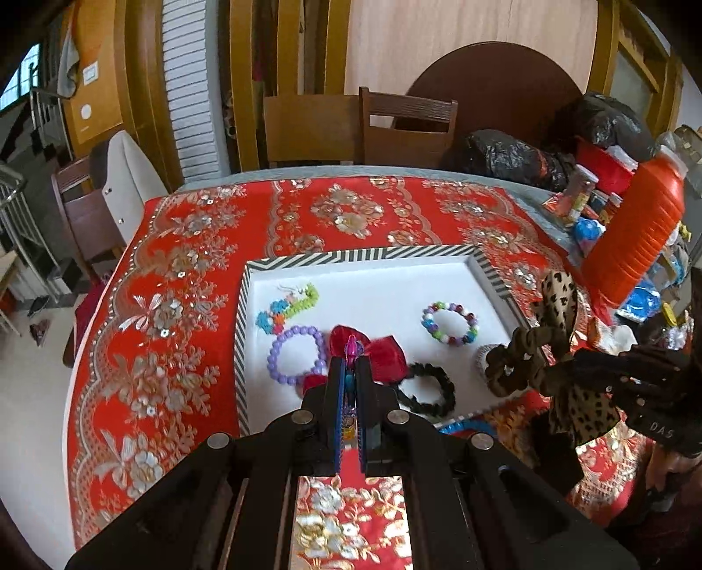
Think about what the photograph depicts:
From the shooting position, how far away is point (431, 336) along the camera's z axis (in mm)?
303

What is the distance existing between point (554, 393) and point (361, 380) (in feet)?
0.544

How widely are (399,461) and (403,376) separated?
0.193 meters

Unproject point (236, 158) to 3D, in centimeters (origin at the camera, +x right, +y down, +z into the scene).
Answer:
(-53.5, -63.7, 105.9)

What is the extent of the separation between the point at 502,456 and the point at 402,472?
1.18 inches

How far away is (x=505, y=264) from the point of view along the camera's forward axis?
408 mm

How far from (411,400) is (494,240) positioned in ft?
1.177

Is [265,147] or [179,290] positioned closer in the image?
[179,290]

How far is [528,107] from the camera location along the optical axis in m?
0.858

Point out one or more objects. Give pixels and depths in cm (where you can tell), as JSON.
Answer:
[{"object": "black scrunchie", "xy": [428, 390], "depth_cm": 26.0}, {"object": "multicolour bead bracelet", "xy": [449, 323]}, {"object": "orange bottle", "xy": [640, 228]}, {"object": "red bow", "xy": [386, 350], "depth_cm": 26.4}, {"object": "leopard-print scrunchie bow", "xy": [557, 316], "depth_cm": 17.2}, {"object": "purple bead bracelet", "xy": [295, 355]}]

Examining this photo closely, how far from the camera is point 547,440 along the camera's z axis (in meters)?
0.200

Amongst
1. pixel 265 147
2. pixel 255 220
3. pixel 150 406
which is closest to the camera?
pixel 150 406

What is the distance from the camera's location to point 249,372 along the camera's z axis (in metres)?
0.254

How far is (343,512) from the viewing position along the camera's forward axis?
0.587 feet

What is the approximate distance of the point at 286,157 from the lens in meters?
0.925

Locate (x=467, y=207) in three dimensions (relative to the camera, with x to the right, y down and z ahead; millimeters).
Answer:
(247, -187, 519)

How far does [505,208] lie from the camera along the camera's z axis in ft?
1.782

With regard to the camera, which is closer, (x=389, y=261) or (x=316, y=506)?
(x=316, y=506)
